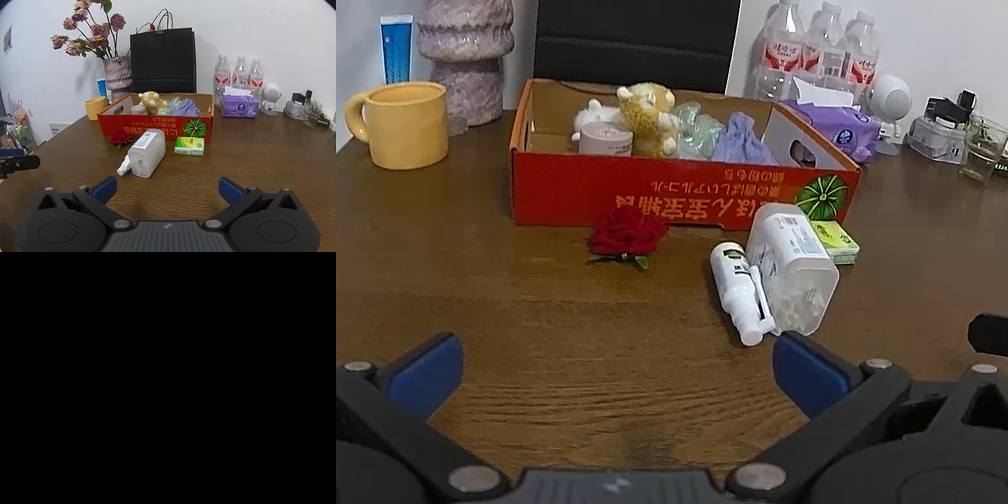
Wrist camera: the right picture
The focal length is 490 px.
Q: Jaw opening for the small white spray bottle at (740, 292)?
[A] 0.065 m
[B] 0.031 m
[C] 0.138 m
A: B
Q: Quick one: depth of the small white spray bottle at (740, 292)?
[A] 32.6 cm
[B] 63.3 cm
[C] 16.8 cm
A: A
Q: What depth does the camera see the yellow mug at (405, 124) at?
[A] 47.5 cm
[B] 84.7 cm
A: A
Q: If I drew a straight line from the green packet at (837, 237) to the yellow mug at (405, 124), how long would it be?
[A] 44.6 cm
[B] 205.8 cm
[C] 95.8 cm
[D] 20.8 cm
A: A
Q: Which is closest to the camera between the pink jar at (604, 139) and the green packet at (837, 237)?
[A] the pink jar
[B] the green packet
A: B
